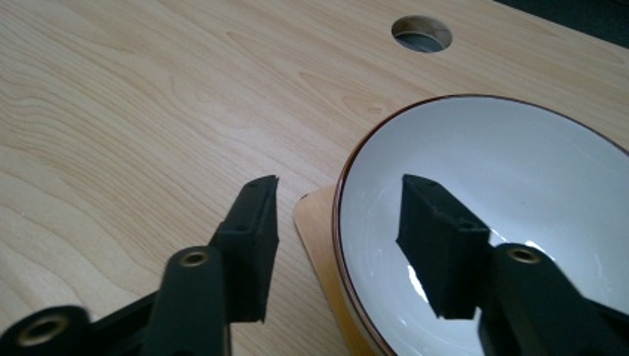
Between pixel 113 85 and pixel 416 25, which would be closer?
pixel 113 85

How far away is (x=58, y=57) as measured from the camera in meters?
0.238

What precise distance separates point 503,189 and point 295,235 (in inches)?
4.01

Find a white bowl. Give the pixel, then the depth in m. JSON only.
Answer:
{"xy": [519, 193], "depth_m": 0.144}

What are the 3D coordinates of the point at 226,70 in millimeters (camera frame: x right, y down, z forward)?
(-64, -78, 235)

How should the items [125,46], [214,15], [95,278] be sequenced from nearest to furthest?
[95,278] < [125,46] < [214,15]

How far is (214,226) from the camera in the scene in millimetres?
171

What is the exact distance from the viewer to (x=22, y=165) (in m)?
0.188

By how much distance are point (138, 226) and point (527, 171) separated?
190 mm

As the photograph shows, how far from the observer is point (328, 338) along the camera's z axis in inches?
5.69

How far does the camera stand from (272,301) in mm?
152

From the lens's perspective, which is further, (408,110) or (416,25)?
(416,25)

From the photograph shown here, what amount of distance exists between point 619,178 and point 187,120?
0.723 ft

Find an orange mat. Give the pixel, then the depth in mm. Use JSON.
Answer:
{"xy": [319, 223], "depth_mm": 170}

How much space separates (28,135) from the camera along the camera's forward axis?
200mm

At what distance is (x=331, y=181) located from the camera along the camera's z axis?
0.188 metres

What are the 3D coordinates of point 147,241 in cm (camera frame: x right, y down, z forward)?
(-8.6, 3.3, 16.6)

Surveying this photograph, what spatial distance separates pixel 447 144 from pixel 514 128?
1.05 inches

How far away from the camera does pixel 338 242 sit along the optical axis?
0.097 metres
